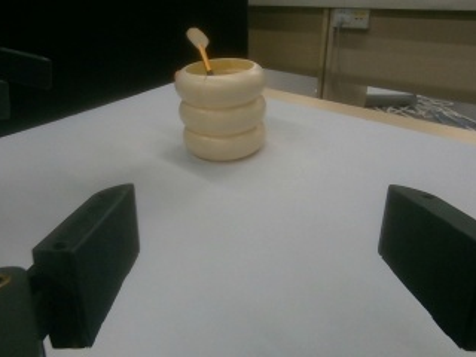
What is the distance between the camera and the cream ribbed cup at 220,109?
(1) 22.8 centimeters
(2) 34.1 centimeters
(2) 34.1 centimeters
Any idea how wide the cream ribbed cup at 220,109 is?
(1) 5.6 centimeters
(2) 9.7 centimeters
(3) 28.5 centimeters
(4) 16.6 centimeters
(2) 9.7 centimeters
